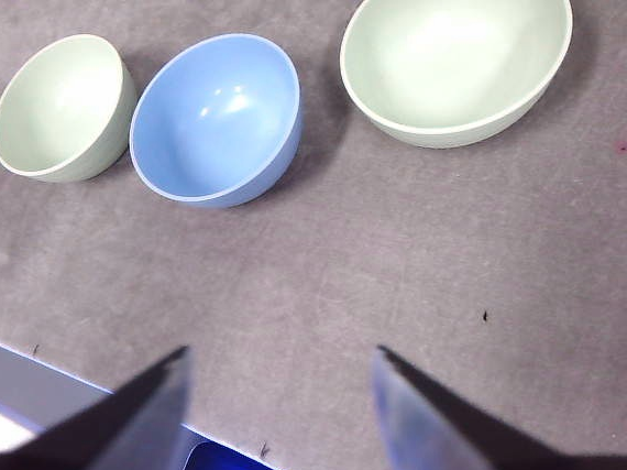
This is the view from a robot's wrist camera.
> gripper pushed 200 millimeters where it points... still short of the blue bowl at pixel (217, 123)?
Yep
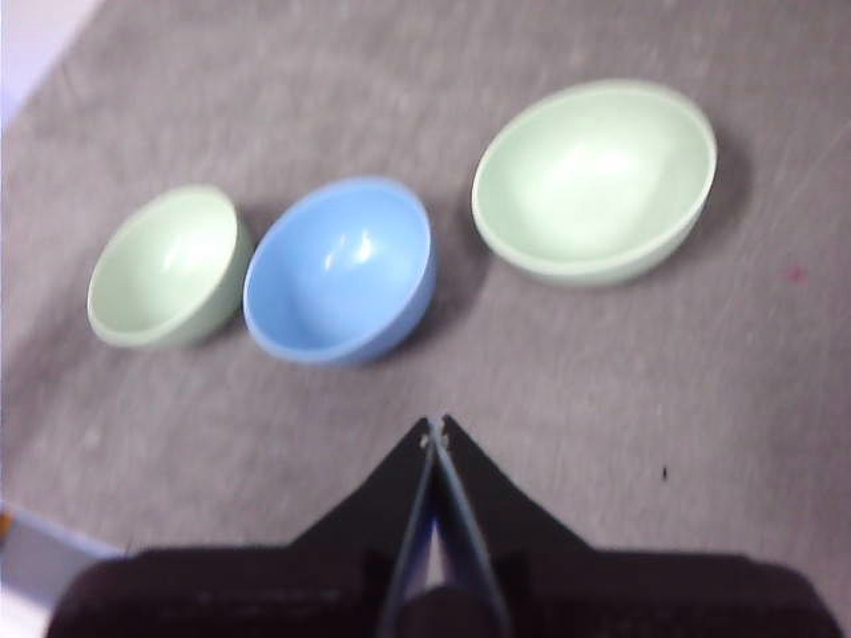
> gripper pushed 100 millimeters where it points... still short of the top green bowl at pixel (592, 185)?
Yep
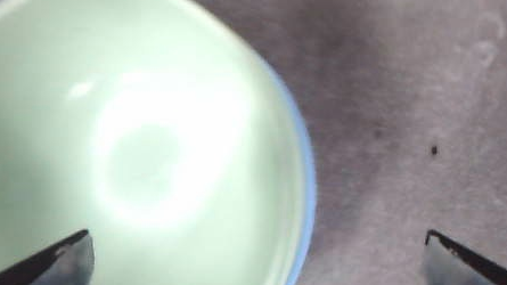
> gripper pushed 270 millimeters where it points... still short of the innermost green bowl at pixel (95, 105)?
Nope
